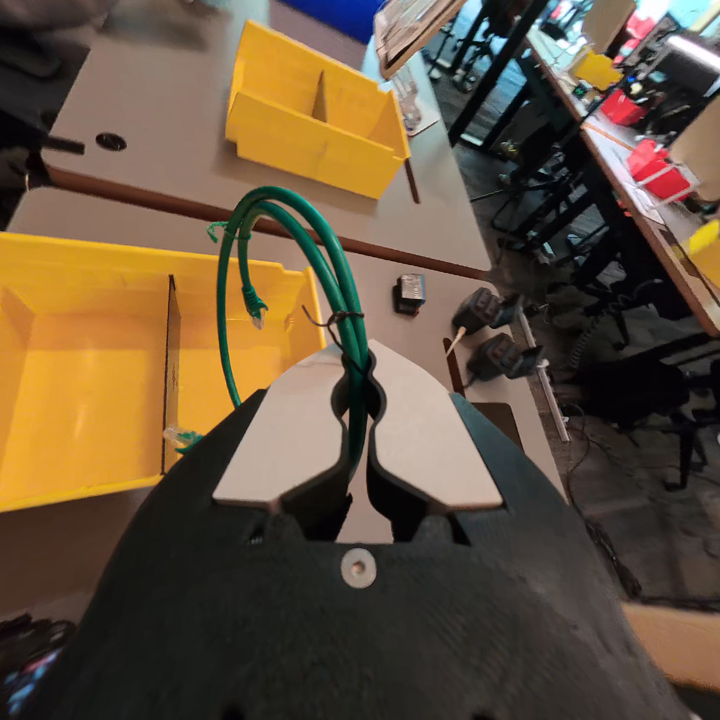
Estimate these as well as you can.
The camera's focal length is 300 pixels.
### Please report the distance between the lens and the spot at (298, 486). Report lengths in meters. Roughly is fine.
0.07

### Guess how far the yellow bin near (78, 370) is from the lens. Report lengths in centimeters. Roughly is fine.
31

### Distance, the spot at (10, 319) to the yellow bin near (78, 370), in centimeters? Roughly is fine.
7

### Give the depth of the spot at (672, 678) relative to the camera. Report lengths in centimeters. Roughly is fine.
19

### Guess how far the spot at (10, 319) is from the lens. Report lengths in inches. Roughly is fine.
11

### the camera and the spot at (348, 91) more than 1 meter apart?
no

